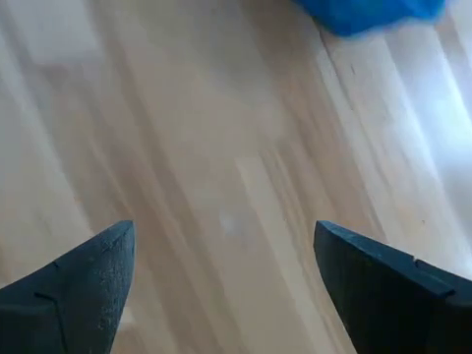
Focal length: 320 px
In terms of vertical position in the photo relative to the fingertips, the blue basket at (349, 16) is further up.
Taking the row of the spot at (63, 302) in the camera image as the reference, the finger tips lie above it.
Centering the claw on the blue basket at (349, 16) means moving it 7.6cm right and 7.9cm up.
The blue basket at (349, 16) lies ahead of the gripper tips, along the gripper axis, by 10.9cm.
